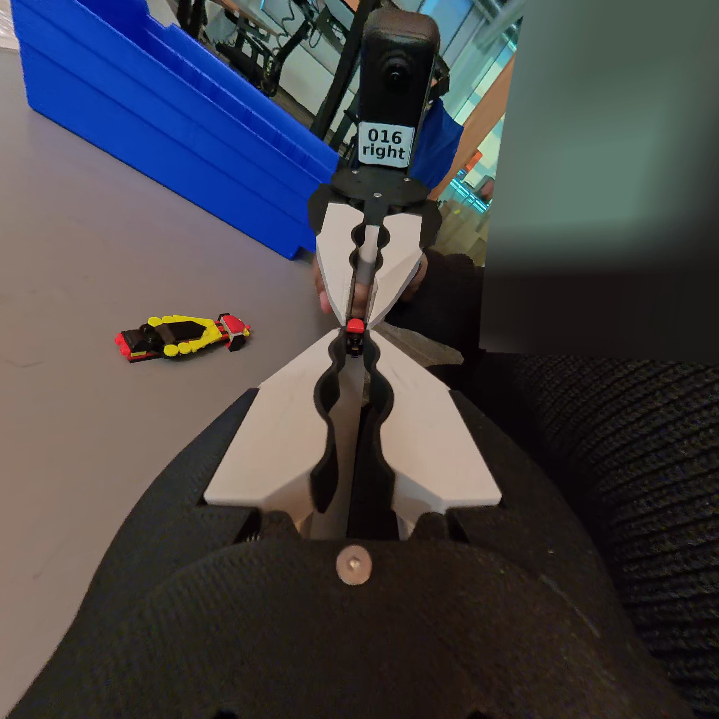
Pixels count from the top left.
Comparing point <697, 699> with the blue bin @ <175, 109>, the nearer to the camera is point <697, 699>.
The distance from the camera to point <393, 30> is 0.164 m.
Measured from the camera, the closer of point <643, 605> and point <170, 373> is point <643, 605>.
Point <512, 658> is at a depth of 0.041 m.
